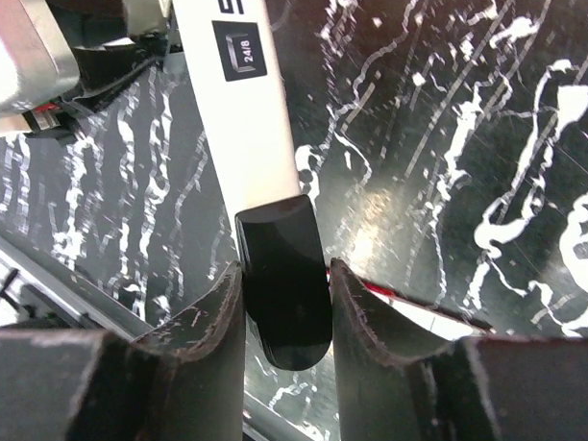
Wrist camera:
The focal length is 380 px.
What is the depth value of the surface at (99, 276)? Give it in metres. Somewhere near 0.414 metres.
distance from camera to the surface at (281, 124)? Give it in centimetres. Looks like 11.7 centimetres.
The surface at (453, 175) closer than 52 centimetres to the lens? Yep
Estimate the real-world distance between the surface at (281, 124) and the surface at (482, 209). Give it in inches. The distance is about 5.7 inches.
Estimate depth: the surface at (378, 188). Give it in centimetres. Estimated at 24.1 centimetres.
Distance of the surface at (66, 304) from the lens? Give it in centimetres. It's roughly 44.2 centimetres from the lens.
